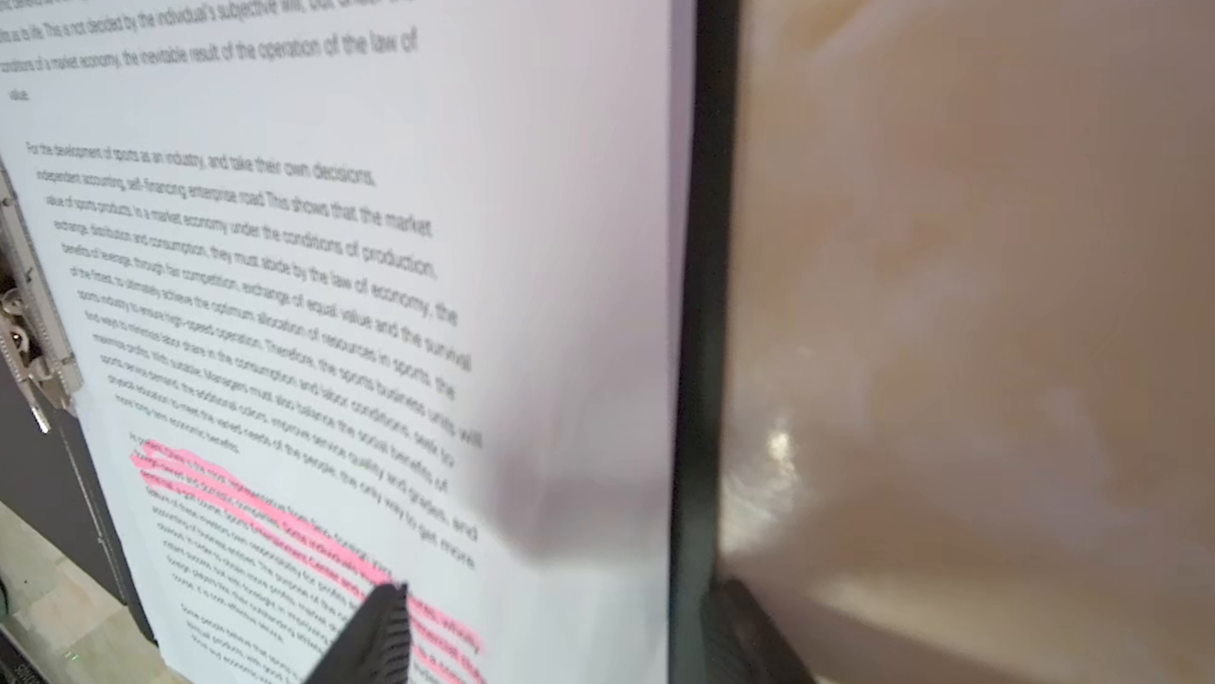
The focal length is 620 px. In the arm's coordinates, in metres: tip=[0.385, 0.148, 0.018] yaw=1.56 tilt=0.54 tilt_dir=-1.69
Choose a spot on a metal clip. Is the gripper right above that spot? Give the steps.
Metal clip: at (13, 297)
Where the gripper would land: (573, 579)
Error right in the image: about -0.188 m
Error up in the image: about 0.002 m
Image right, in the arm's axes = (cos(yaw), sin(yaw)) = (cos(1.56), sin(1.56)) = (0.011, 1.000)
Image up, in the arm's axes = (-sin(yaw), cos(yaw)) = (-1.000, 0.011)
Move = error right * image right + error up * image up = -0.188 * (0.011, 1.000) + 0.002 * (-1.000, 0.011) = (-0.004, -0.188) m
Goal = tip + move = (0.385, 0.148) + (-0.004, -0.188) = (0.381, -0.040) m
Distance to move = sqrt((-0.004)^2 + (-0.188)^2) = 0.188 m
Lined up (within 0.02 m)? 0.188 >= 0.02, so no
